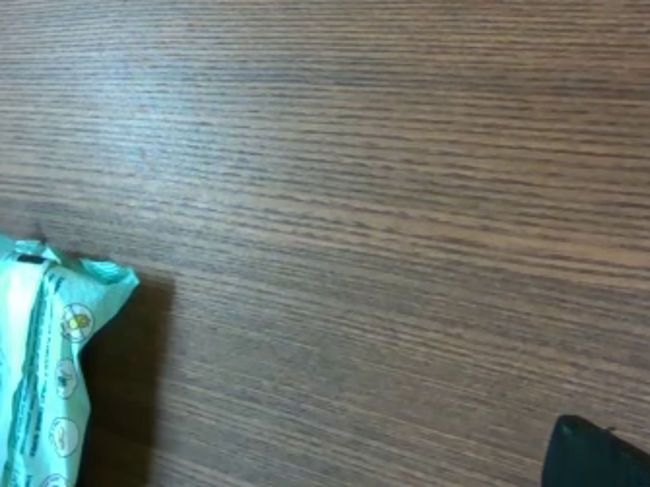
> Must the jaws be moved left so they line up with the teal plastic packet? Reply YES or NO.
YES
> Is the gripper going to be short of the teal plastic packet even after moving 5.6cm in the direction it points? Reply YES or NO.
YES
